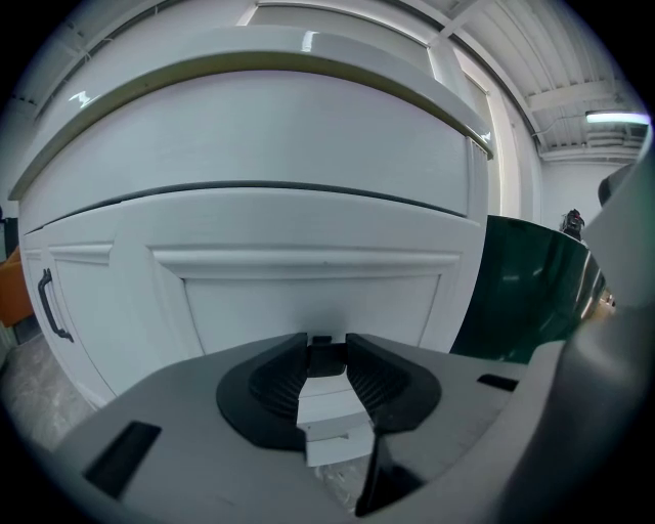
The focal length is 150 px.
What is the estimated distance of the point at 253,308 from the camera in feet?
0.312

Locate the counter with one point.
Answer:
[256,134]

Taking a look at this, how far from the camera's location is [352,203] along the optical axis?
0.092 metres

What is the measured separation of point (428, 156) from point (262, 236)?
5.56 inches

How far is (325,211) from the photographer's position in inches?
3.50

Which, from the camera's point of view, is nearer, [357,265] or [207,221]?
[207,221]

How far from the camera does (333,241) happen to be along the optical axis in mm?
94

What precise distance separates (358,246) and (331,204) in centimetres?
3.2

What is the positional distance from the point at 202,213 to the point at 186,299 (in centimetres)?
5.8

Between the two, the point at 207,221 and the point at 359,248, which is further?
the point at 359,248

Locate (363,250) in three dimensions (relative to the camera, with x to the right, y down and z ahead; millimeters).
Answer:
(24, -7, 100)

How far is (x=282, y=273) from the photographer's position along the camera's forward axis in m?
0.093

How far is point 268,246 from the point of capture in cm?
8.5

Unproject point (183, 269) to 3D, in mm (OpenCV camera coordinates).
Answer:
(-85, 5, 72)

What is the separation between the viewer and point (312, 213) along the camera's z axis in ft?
0.286

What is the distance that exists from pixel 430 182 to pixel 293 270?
0.127 meters

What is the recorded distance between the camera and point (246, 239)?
0.081 meters

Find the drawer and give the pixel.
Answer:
(317, 298)
